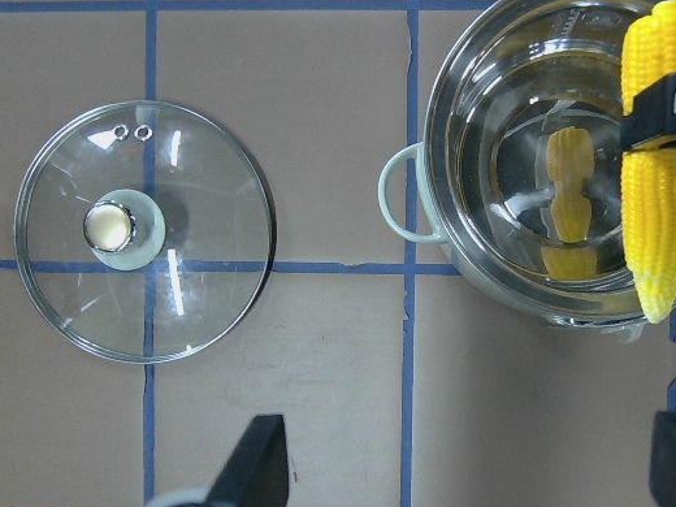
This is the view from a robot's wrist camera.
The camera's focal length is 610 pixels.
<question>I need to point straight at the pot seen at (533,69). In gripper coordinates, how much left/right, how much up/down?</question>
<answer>0.066m to the right, 0.136m up.</answer>
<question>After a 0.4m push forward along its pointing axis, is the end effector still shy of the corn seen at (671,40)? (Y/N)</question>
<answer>N.</answer>
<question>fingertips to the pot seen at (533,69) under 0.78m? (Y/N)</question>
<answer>Y.</answer>
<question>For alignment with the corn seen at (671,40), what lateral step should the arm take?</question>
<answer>0.114m to the right.</answer>
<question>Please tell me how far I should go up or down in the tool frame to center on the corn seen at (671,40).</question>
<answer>0.129m up.</answer>
